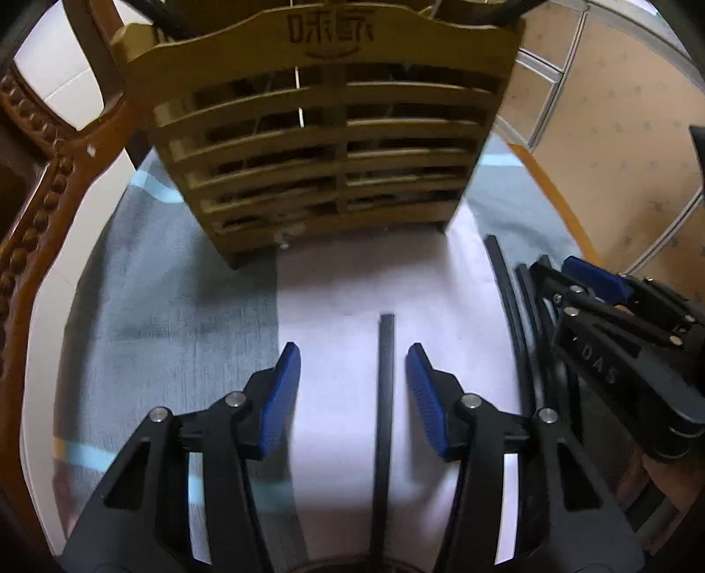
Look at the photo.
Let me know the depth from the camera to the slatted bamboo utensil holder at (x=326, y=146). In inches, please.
In this image, the depth of the slatted bamboo utensil holder at (x=326, y=146) is roughly 3.9 in.
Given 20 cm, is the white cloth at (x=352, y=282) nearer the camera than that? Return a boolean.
True
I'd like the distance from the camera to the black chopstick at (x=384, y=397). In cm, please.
The estimated depth of the black chopstick at (x=384, y=397) from the camera is 11.6 cm.
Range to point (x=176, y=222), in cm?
Measured from the camera, point (x=176, y=222) is 16.8 cm away.
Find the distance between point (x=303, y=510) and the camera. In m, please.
The camera sees point (x=303, y=510) at a depth of 0.087 m.
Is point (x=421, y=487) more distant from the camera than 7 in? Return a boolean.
False
